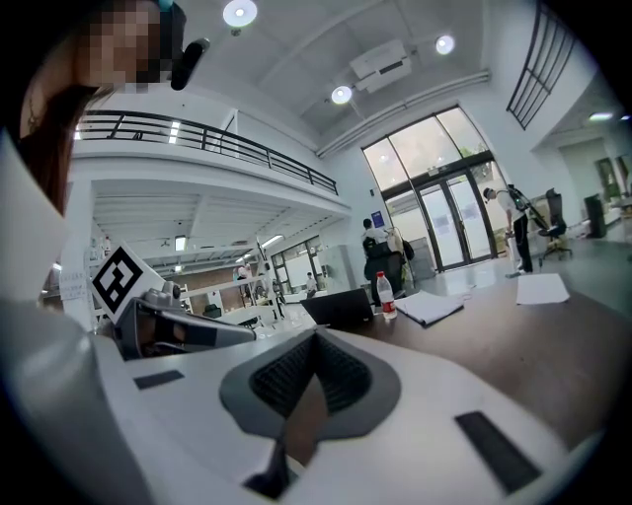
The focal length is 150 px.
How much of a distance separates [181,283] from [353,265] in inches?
229.58

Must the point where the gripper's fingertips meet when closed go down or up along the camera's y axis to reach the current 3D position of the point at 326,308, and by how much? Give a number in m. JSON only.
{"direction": "down", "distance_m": 0.188}

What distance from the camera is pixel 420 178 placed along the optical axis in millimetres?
3322

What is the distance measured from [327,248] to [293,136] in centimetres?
359.4

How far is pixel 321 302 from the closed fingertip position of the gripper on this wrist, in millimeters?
557

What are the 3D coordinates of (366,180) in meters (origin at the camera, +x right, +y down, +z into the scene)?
(1.436, -2.204, 3.972)

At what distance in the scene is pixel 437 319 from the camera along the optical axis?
453 mm

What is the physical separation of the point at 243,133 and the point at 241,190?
1.79m

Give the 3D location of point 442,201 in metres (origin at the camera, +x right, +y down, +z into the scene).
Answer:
(3.282, -1.429, 3.099)

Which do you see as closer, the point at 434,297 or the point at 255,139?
the point at 434,297

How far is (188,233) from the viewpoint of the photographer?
8.419 feet

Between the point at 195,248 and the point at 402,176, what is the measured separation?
4.87 m

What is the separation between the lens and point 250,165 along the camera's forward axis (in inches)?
73.55

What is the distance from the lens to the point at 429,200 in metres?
3.31

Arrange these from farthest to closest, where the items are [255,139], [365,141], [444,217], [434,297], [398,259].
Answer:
[365,141]
[444,217]
[255,139]
[398,259]
[434,297]

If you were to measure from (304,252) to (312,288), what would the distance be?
1324 mm

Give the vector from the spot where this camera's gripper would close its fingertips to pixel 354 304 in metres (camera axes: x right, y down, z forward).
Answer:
(0.163, 0.156, 0.508)

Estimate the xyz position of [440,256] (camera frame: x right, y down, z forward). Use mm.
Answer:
(3242, 25, 3266)

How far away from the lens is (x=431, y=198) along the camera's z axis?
327.0 cm

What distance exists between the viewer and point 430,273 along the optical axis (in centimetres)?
329.6

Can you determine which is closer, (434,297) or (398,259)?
(434,297)

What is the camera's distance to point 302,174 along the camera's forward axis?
134.21 inches

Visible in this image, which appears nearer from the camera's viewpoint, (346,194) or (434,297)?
(434,297)

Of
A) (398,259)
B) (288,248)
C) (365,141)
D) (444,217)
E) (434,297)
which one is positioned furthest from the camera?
(288,248)

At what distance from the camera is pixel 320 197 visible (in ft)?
10.60

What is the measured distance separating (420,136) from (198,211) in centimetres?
562.7

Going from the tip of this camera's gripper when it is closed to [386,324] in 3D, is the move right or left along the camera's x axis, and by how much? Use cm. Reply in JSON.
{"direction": "right", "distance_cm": 30.4}
